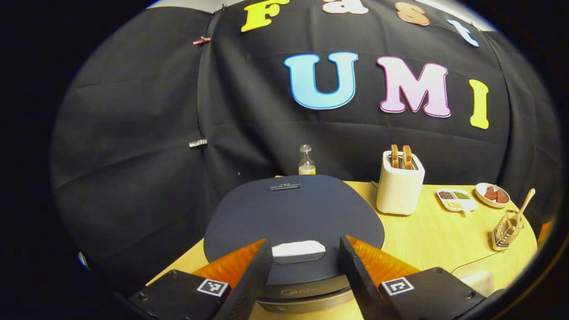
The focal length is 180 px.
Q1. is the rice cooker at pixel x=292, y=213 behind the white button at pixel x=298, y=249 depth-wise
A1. yes

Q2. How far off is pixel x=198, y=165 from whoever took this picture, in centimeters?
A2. 88.7

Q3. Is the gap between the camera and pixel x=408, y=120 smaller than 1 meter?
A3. yes

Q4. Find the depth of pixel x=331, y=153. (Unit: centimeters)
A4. 78.4

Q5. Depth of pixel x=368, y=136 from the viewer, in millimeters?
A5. 695

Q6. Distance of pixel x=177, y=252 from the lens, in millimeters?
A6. 659

